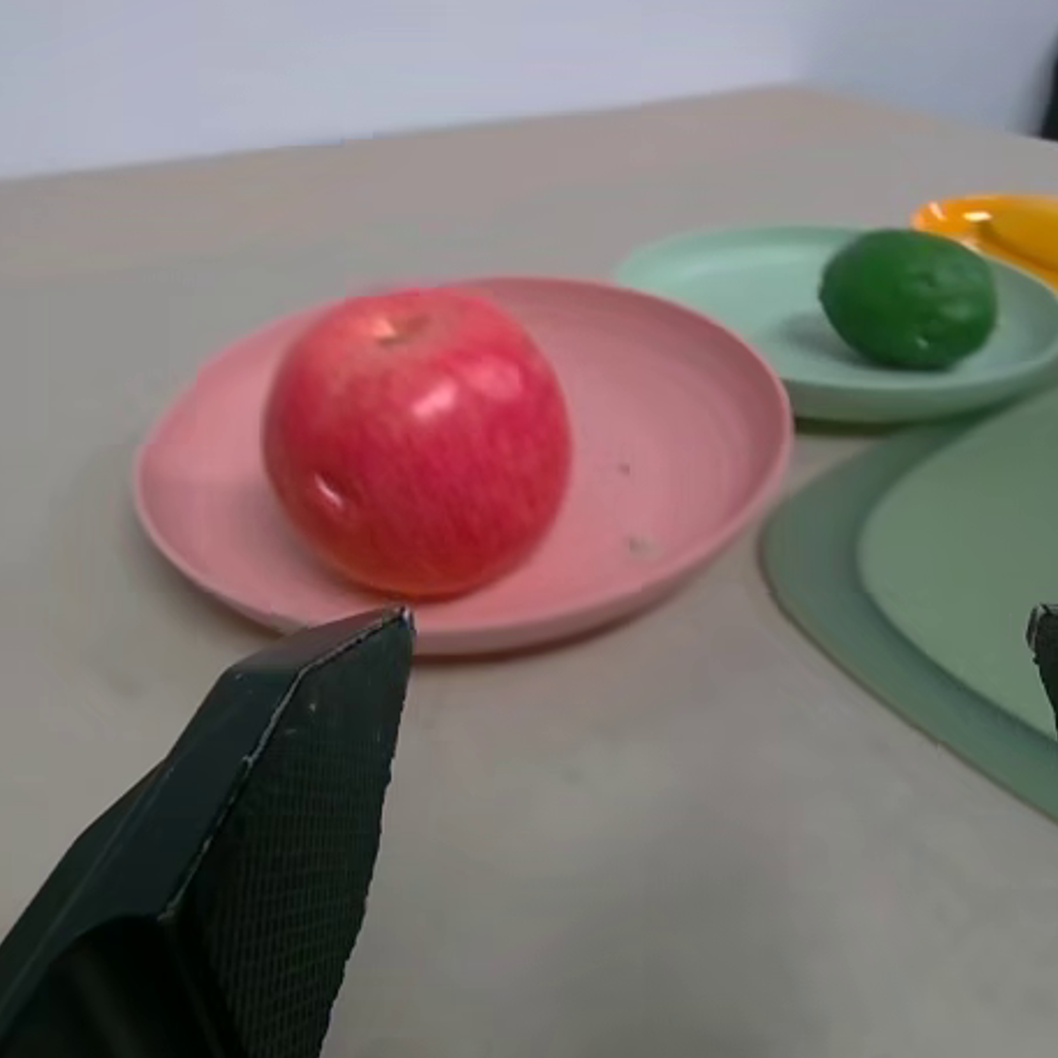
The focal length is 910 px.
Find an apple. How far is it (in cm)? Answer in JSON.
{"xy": [417, 445], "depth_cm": 21.1}
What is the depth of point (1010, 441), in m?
0.324
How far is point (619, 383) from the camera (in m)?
0.336
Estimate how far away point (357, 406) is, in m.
0.208
